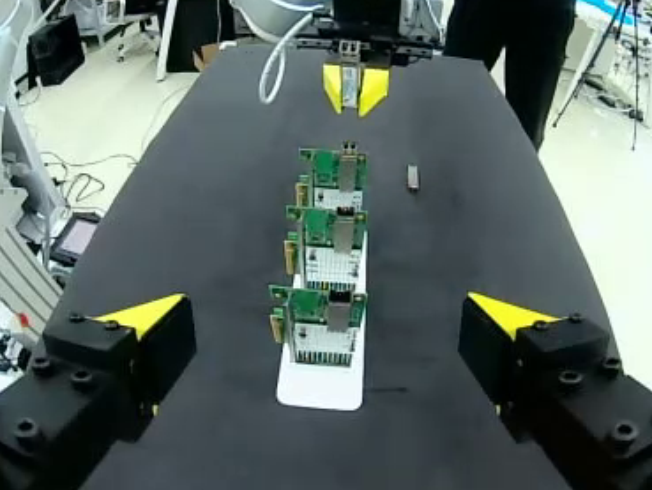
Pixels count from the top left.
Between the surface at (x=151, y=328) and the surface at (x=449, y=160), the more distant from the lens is the surface at (x=449, y=160).
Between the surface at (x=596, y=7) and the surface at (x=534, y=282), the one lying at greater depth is the surface at (x=596, y=7).
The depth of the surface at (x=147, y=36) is 269.3 cm.
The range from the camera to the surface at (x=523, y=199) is 49.4 cm.
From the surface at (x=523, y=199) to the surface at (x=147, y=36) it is 340.1 cm.
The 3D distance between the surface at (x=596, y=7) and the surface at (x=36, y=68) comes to 455.0 cm.
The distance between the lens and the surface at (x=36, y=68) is 222.8 cm.
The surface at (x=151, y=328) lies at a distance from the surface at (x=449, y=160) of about 54.4 cm.
